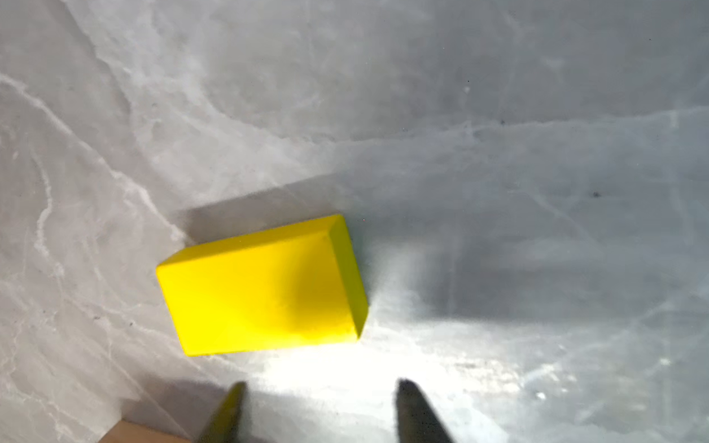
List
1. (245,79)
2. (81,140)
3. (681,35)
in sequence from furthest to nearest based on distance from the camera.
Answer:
(81,140) > (245,79) > (681,35)

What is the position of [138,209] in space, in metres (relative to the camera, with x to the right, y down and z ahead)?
(-0.078, -0.004, 0.130)

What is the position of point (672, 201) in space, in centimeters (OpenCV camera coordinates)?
(7.1, -0.5, 9.2)

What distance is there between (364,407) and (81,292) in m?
0.12

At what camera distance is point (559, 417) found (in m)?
0.12

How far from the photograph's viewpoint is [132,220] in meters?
0.13

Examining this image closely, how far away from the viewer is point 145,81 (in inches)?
4.50

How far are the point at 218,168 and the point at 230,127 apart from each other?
14mm

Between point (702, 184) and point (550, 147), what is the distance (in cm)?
3.1

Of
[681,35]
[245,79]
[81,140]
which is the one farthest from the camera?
[81,140]

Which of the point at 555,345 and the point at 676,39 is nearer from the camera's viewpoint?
the point at 676,39

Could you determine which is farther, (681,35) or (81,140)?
(81,140)

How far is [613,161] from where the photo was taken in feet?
0.30

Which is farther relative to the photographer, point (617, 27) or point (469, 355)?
point (469, 355)

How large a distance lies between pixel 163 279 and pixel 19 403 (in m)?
0.14

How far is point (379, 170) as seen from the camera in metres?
0.11

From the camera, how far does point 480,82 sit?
0.09 m

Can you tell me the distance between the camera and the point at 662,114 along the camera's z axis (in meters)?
0.09

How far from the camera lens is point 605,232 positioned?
98 millimetres

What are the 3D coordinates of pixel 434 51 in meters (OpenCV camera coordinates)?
(0.019, -0.040, 0.093)

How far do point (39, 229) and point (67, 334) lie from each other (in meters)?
0.04

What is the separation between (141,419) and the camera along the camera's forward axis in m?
0.16

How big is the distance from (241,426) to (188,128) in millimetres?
81
